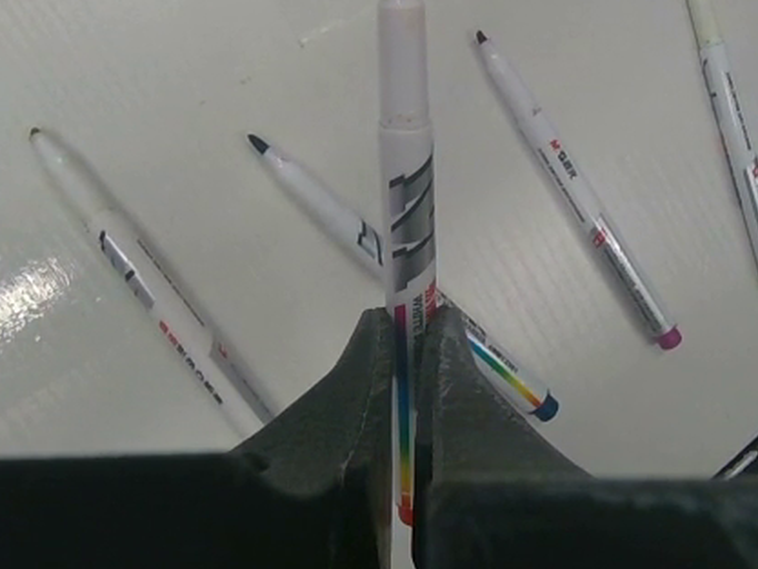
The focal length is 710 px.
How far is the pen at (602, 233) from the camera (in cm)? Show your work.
Physical size ≈ 13.1 cm
Edges: (476, 35), (674, 346)
Size in pixels = √((674 − 476)² + (346 − 35)²) = 369 px
Depth = focal length × physical size ÷ size in pixels = 710 × 13.1 ÷ 369 = 25.2 cm
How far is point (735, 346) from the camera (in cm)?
27.4
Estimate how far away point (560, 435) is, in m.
0.247
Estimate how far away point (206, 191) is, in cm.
20.8
